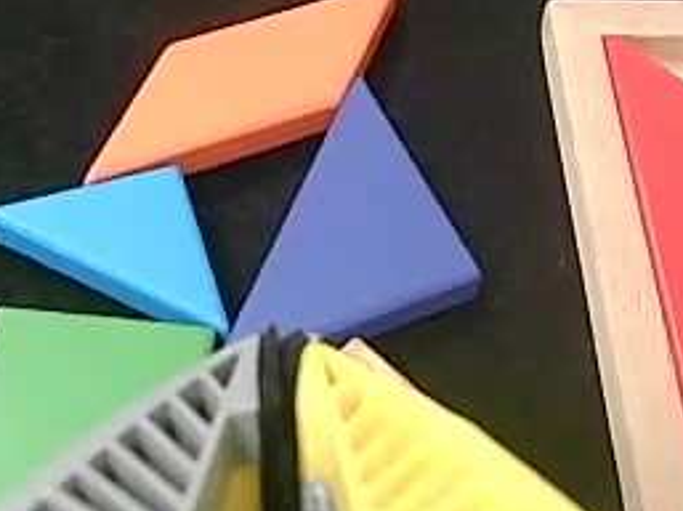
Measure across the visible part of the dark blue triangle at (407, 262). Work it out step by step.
Physical size ≈ 3.2 cm
Endpoints: (292, 205), (471, 295)
Apparent size = √((471 - 292)² + (295 - 205)²) = 200 px
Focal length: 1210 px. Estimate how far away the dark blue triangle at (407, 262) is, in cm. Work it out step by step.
Depth = focal length × physical size / apparent size = 1210 × 3.2 / 200 = 19.4 cm
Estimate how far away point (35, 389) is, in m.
0.17
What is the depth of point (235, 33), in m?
0.22
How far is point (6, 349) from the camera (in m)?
0.18
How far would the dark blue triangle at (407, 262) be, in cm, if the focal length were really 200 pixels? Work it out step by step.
Depth = focal length × physical size / apparent size = 200 × 3.2 / 200 = 3.2 cm
